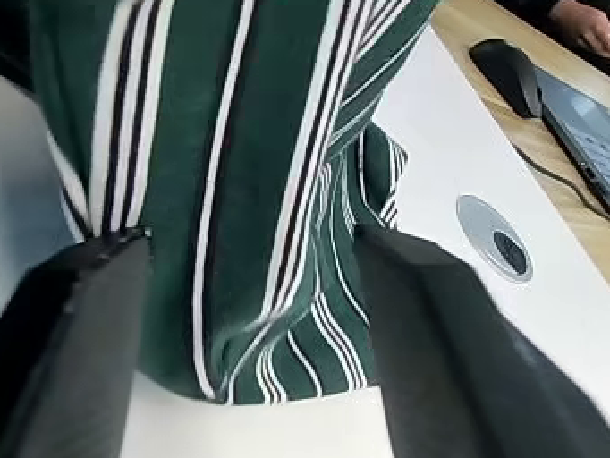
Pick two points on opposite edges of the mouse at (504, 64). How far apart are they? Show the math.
True size ≈ 8.6 cm
Endpoints: (485, 41), (541, 108)
Size in pixels = √((541 − 485)² + (108 − 41)²) = 87 px
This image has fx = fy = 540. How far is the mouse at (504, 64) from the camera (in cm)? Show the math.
Depth = focal length × true size / size in pixels = 540 × 8.6 / 87 = 53.4 cm
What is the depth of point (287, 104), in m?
0.104
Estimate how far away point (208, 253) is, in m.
0.116
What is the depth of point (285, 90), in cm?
10.3
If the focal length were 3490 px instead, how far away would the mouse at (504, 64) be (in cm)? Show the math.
Depth = focal length × true size / size in pixels = 3490 × 8.6 / 87 = 345.0 cm
